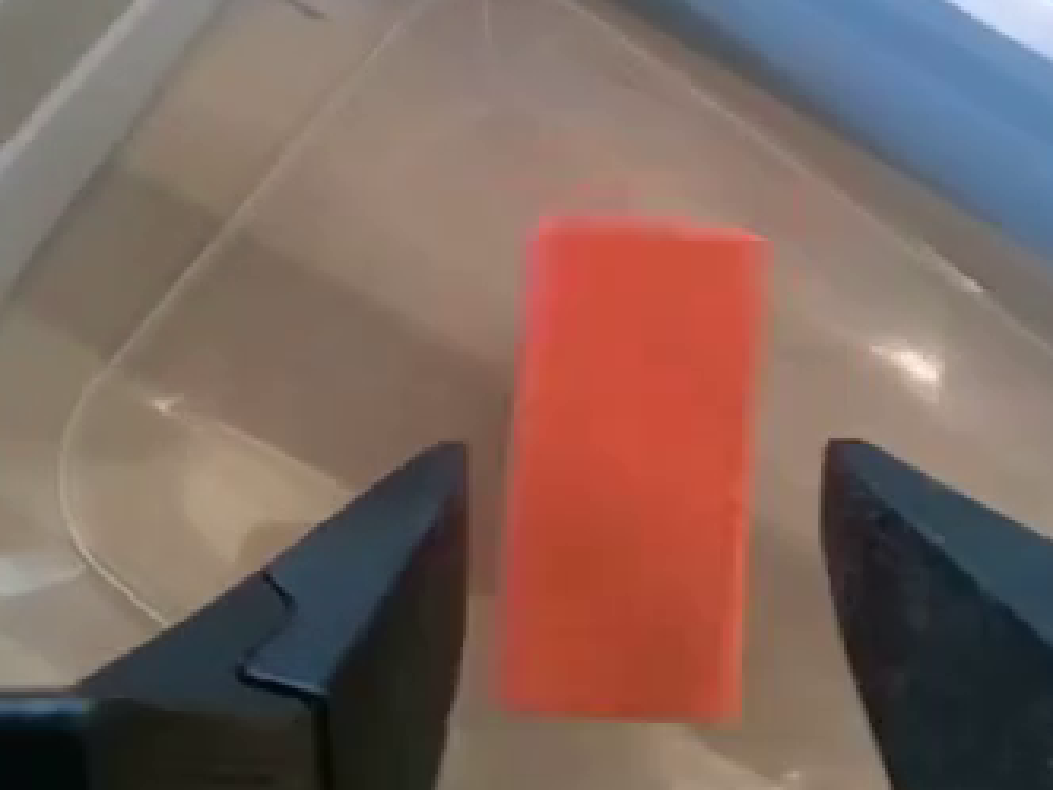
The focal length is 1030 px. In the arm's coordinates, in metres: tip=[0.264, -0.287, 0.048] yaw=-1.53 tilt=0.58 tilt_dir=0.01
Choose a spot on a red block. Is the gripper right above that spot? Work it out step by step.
Red block: pixel (629, 499)
Where the gripper would land: (659, 482)
Error right in the picture ≈ -0.003 m
Error up in the picture ≈ -0.002 m
Picture right, in the arm's axes = (cos(yaw), sin(yaw)) = (cos(-1.53), sin(-1.53)) = (0.041, -0.999)
Picture up, in the arm's axes = (-sin(yaw), cos(yaw)) = (0.999, 0.041)
Move = error right × picture right + error up × picture up = -0.003 × (0.041, -0.999) + (-0.002) × (0.999, 0.041) = (-0.002, 0.003) m
Goal = tip + move = (0.264, -0.287) + (-0.002, 0.003) = (0.262, -0.284) m
Length of the move = √((-0.002)² + 0.003²) = 0.004 m
Lined up (within 0.02 m)? 0.004 < 0.02, so yes
